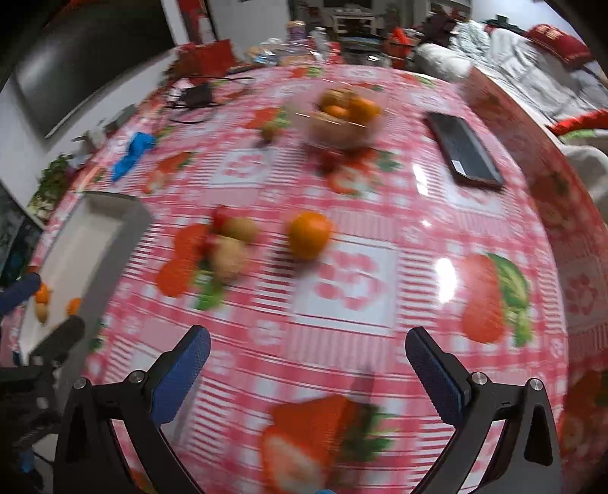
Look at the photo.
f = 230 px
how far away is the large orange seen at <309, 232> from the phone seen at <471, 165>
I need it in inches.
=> 8.2 inches
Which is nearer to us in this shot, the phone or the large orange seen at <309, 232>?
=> the large orange
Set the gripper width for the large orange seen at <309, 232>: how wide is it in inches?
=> 1.1 inches
